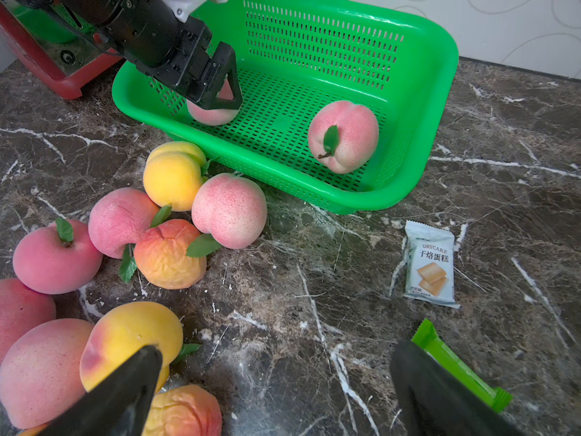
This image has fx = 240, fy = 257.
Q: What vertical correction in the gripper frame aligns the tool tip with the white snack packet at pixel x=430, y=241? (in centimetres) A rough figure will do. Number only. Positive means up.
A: -6
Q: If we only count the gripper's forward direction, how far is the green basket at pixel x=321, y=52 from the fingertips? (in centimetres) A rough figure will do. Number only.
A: 38
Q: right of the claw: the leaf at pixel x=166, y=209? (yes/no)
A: no
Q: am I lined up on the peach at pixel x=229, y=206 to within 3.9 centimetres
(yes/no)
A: no
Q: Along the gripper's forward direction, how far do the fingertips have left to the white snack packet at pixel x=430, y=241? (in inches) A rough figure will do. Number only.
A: 7
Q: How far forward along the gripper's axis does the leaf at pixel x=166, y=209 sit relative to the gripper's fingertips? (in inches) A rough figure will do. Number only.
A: 7
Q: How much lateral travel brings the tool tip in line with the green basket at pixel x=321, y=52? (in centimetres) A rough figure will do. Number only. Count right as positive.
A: +6
